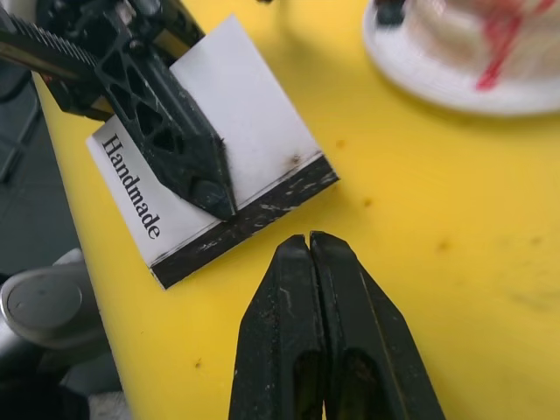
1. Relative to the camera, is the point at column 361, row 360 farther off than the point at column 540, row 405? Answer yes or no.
no
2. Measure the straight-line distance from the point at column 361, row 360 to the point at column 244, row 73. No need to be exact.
4 in
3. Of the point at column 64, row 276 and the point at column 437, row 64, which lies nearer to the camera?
the point at column 437, row 64
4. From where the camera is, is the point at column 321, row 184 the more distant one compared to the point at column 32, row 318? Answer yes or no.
no
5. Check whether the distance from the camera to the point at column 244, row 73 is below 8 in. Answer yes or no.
yes
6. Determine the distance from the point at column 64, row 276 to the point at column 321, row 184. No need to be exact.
12 in
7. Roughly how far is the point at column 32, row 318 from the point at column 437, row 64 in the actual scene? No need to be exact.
14 in
